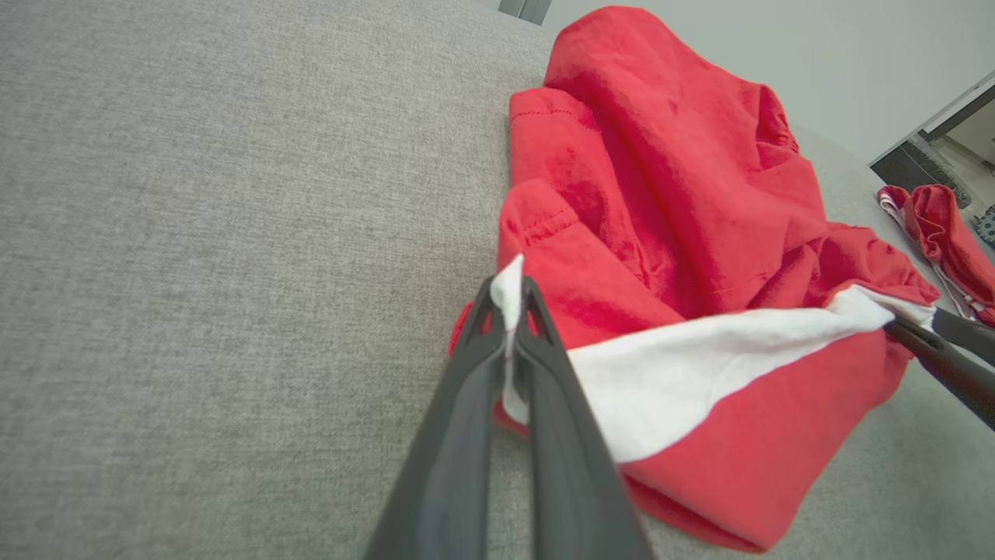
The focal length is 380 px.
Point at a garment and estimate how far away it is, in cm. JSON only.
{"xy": [724, 298], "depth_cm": 14.7}
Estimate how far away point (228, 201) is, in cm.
12.7
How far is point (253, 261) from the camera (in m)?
0.12
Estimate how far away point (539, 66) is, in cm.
25.8
